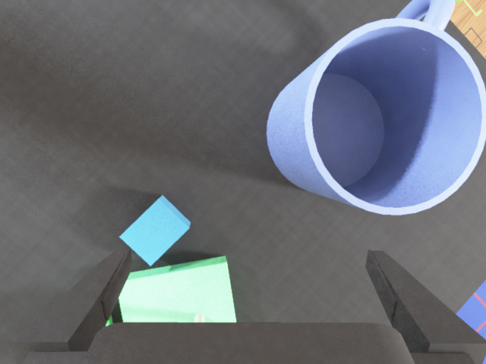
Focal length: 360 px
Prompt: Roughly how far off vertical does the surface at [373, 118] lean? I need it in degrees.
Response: 90°

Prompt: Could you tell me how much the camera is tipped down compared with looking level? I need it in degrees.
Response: 83°

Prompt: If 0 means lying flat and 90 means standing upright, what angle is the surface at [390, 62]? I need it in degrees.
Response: 90°

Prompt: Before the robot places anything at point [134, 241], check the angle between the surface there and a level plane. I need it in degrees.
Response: 0°

